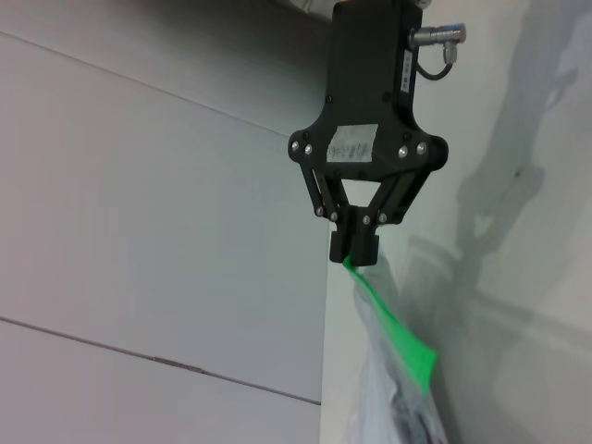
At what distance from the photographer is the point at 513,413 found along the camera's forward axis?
0.296m

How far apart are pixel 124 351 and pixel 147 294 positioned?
0.218 ft

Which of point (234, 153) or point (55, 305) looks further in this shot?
point (234, 153)

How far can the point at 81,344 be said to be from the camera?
0.517 metres

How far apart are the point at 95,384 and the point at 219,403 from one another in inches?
4.43

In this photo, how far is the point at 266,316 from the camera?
0.612 metres

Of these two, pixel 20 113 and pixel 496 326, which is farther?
pixel 20 113

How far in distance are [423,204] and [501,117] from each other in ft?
0.348

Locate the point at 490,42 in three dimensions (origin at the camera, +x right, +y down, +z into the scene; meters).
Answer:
(0.153, -0.139, 0.434)

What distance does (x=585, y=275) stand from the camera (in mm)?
275

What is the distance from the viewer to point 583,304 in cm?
27.1

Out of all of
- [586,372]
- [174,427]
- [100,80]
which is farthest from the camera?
[100,80]

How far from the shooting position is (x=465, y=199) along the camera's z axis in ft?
1.325

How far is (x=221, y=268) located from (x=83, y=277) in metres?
0.145

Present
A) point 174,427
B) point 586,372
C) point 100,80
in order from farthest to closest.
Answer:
point 100,80 > point 174,427 > point 586,372

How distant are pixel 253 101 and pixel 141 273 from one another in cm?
36.0

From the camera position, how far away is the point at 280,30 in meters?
0.997

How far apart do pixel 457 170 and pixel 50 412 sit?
15.04 inches

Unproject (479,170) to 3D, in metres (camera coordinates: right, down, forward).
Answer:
(0.133, -0.038, 0.397)

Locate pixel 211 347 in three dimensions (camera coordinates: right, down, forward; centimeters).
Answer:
(-7.8, 12.3, 56.3)

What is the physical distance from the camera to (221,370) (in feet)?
1.812

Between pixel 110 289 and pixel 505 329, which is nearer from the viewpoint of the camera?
pixel 505 329

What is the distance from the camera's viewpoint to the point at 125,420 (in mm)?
490
